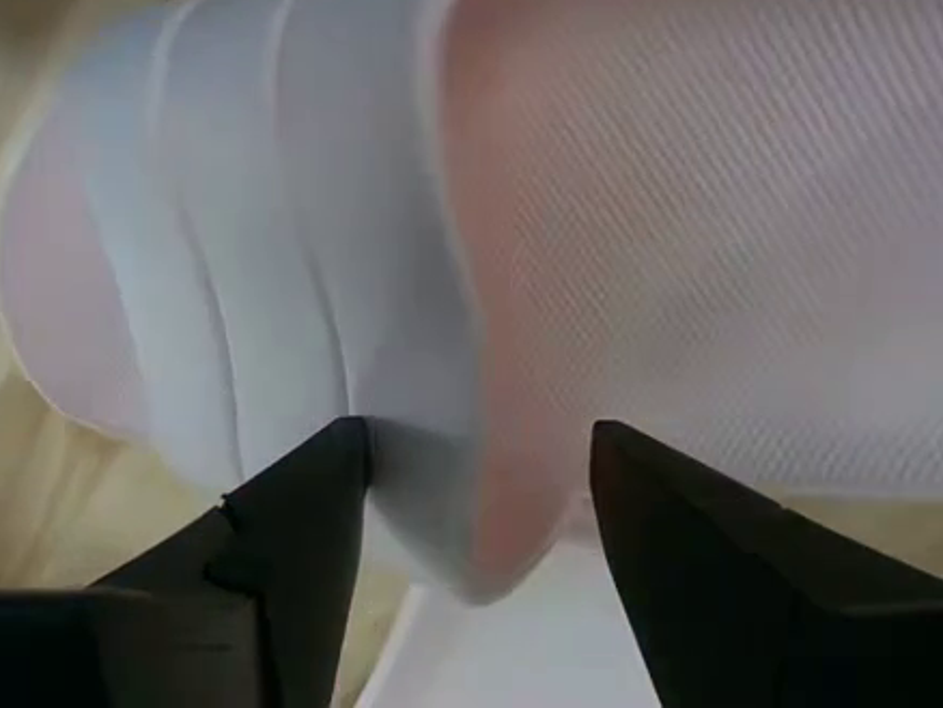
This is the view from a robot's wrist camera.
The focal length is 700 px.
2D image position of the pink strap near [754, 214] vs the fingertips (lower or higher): higher
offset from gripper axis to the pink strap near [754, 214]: right by 48 mm; up by 33 mm
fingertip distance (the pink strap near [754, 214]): 63 mm
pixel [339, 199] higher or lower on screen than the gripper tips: higher
